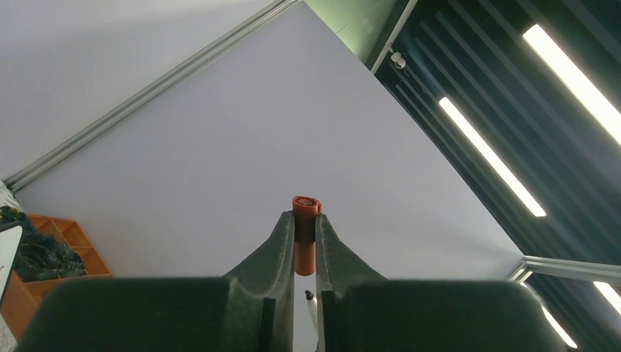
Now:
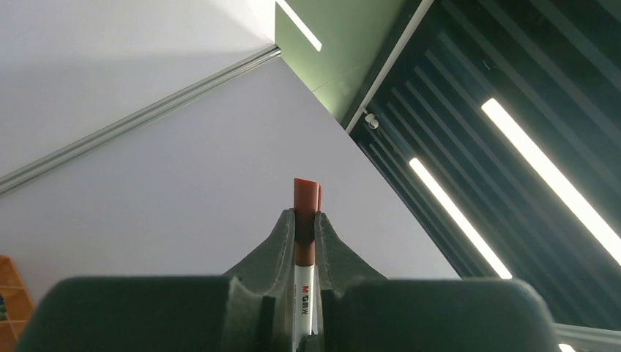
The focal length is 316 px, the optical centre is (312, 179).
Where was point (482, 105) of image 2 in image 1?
[523, 34]
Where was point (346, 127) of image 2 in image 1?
[371, 68]
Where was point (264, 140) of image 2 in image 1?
[293, 94]
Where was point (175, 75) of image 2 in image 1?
[197, 32]
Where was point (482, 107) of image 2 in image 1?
[524, 35]
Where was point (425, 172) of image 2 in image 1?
[456, 111]
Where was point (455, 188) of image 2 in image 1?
[489, 127]
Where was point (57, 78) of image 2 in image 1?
[87, 50]
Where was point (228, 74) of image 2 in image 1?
[249, 26]
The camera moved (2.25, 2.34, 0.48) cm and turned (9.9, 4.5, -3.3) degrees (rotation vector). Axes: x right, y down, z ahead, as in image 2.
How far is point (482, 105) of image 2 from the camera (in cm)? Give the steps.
Same point in image 1: (523, 34)
Lens distortion: small
With the camera's turn undone = (523, 34) rotated by (-9.9, -4.5, 3.3) degrees = (484, 111)
Parallax in y = 111 − 105 = 6 px, too small to triangulate
Depth ≈ 188.8 cm
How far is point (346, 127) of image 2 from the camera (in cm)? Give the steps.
Same point in image 1: (371, 68)
Lens distortion: small
With the camera's turn undone = (371, 68) rotated by (-9.9, -4.5, 3.3) degrees = (348, 130)
Parallax in y = 130 − 127 = 3 px, too small to triangulate
Depth ≈ 296.1 cm
